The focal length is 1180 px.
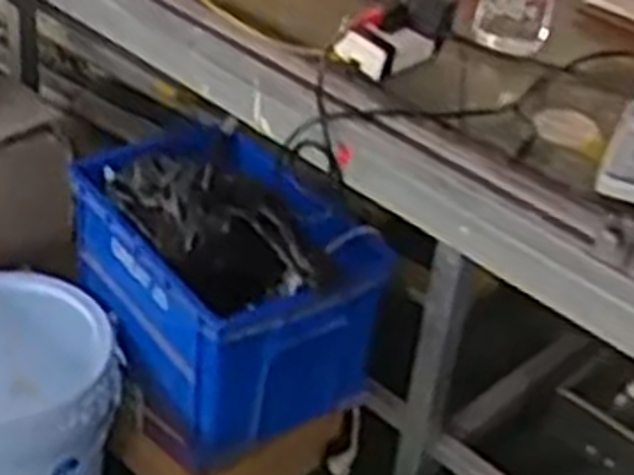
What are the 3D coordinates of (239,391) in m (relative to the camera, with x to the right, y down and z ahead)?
(-0.098, 0.193, 1.477)

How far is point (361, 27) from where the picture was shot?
1.377m

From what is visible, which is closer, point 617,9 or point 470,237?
point 470,237

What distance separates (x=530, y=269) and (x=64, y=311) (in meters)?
0.763

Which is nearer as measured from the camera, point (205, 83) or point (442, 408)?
point (205, 83)

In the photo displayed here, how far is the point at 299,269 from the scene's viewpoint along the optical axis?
1.467 meters

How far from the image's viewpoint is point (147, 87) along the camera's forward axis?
2139 millimetres

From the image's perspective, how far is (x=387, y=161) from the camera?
4.037ft

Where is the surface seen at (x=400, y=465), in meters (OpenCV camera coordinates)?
(0.125, 0.346, 1.811)

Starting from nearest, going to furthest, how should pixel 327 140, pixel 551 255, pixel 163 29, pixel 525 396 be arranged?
1. pixel 551 255
2. pixel 327 140
3. pixel 163 29
4. pixel 525 396

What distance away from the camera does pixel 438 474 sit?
1.734m

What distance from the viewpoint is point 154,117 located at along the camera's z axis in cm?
223.0

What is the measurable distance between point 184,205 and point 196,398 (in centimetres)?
24.7

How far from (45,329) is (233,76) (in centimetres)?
47.7

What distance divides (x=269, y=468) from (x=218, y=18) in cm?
78.2

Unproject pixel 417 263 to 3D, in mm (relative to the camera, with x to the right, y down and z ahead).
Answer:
(151, 40, 1800)

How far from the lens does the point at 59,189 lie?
196.8 cm

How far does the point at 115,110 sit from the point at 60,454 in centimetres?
85.7

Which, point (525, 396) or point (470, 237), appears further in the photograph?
point (525, 396)

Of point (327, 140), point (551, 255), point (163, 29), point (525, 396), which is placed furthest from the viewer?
point (525, 396)

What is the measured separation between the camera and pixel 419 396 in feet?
5.577

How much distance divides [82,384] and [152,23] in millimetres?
490

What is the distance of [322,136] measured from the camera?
4.199ft
